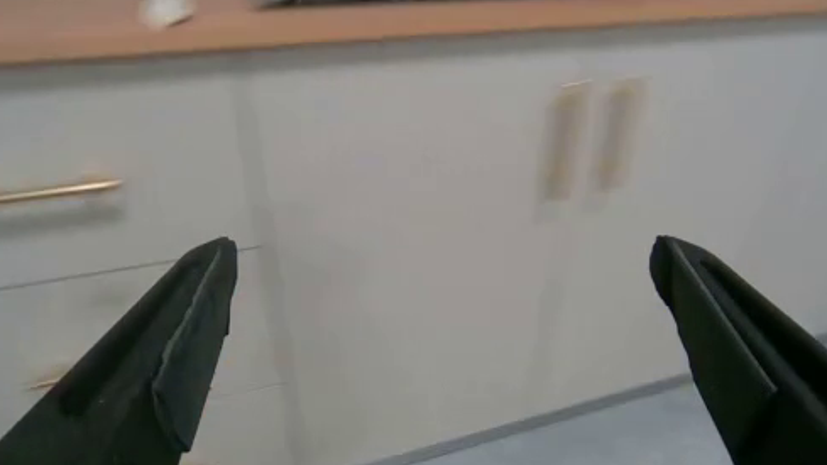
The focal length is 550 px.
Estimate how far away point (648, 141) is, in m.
0.79
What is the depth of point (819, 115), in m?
0.90
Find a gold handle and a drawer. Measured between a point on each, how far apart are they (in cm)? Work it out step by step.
Gold handle: pixel (624, 98), depth ~ 73.5 cm
Drawer: pixel (5, 131), depth ~ 49.4 cm
Gap in the image plane ~ 66.4 cm
Depth gap = 73.5 - 49.4 = 24.1 cm
Total distance = sqrt(gap in the image plane**2 + depth gap**2) = sqrt(66.4**2 + 24.1**2) = 70.6 cm
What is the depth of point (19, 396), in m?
0.65
